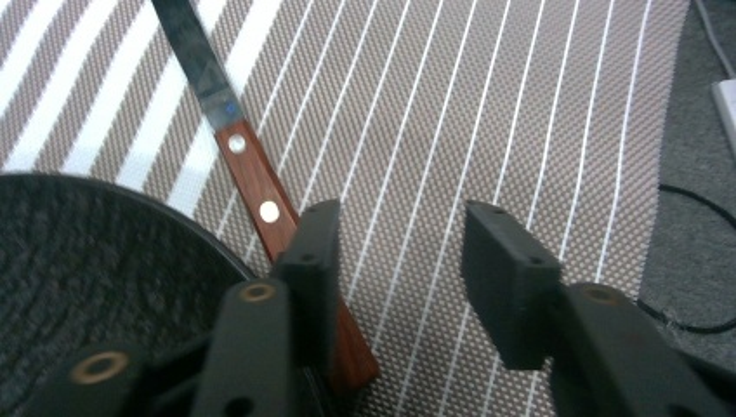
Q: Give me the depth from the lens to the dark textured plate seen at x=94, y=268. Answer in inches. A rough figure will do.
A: Around 4in.
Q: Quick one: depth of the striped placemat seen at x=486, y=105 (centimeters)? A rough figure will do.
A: Around 14cm.
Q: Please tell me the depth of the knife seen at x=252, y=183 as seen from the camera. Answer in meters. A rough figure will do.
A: Around 0.13m.
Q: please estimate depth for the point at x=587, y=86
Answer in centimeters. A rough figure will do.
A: Around 14cm.
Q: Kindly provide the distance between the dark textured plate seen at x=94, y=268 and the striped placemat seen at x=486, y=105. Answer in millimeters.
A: Around 140mm.
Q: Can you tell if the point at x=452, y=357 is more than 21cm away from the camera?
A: No.
